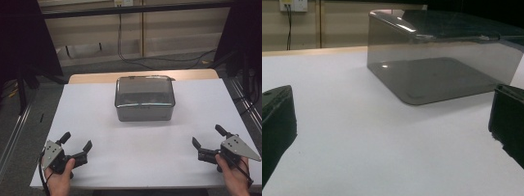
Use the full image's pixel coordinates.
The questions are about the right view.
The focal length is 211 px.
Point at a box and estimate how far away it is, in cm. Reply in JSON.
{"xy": [444, 55], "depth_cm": 27.1}
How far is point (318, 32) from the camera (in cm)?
152.0
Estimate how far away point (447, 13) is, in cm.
41.0
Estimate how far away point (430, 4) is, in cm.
143.3
